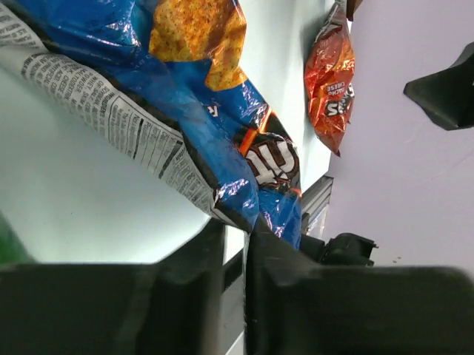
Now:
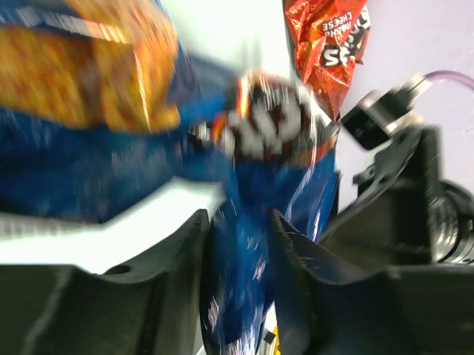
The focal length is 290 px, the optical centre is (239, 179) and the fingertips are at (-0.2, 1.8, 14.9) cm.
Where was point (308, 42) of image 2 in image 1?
[318, 98]
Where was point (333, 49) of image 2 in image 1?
[334, 103]
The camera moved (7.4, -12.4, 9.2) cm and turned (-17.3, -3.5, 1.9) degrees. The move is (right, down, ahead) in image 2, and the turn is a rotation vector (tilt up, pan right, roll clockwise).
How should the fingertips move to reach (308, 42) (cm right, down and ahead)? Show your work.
Same point in image 1: (318, 98)
Lens distortion: small
With the camera's turn undone = (318, 98) rotated by (17.3, 3.5, -1.9) degrees = (346, -15)
Parallax in y = -15 - 42 = -57 px
Pixels from centre = -15 - 179 = -194 px
Depth = (focal length * move down - pixels from centre * move ahead) / parallax = (290 * (-12.4) - (-194) * 9.2) / (-57) = (-3596 - (-1784.8)) / (-57) = -1811.2 / (-57) = 31.8 cm
Right of the camera = (x - centre x) * depth / focal length = (308 - 239) * 31.8 / 290 = 7.6 cm
Down from the camera = (y - centre y) * depth / focal length = (42 - 179) * 31.8 / 290 = -15.0 cm
From the fingertips = (right, down, depth) - fingertips = (7.6, -15.0, 31.8) - (-0.2, 1.8, 14.9) = (7.8, -16.8, 16.9) cm
If I closed now, would that point be between the fingertips? no
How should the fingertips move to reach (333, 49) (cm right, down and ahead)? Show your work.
Same point in image 1: (334, 103)
Lens distortion: small
With the camera's turn undone = (334, 103) rotated by (17.3, 3.5, -1.9) degrees = (365, -10)
Parallax in y = -10 - 49 = -59 px
Pixels from centre = -10 - 179 = -189 px
Depth = (focal length * move down - pixels from centre * move ahead) / parallax = (290 * (-12.4) - (-189) * 9.2) / (-59) = (-3596 - (-1738.8)) / (-59) = -1857.2 / (-59) = 31.5 cm
Right of the camera ≈ 10.3 cm
Down from the camera ≈ -14.3 cm
From the fingertips = (right, down, depth) - fingertips = (10.3, -14.3, 31.5) - (-0.2, 1.8, 14.9) = (10.5, -16.1, 16.6) cm
If I closed now, would that point be between the fingertips? no
